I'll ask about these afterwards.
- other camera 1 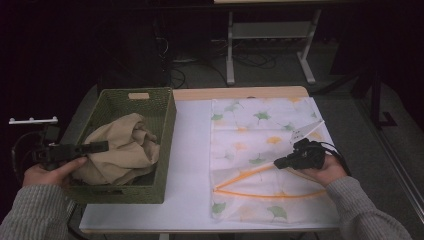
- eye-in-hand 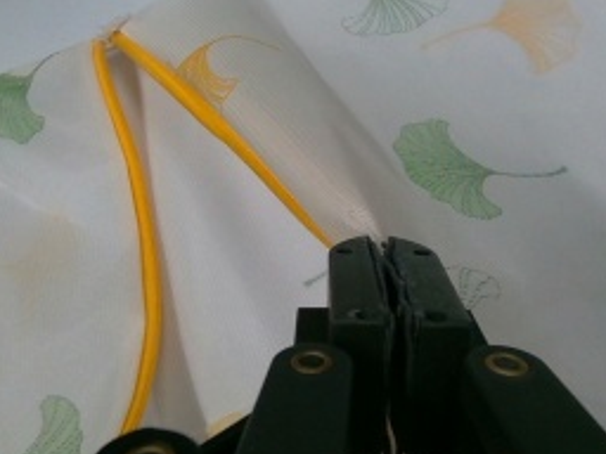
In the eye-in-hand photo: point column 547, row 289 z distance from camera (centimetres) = 16.1
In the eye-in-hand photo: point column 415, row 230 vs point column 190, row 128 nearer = point column 415, row 230
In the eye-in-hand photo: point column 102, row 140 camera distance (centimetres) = 23.0
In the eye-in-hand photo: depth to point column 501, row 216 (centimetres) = 17.6
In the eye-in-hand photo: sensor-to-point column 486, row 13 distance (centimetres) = 21.4
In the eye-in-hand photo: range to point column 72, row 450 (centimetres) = 17.5
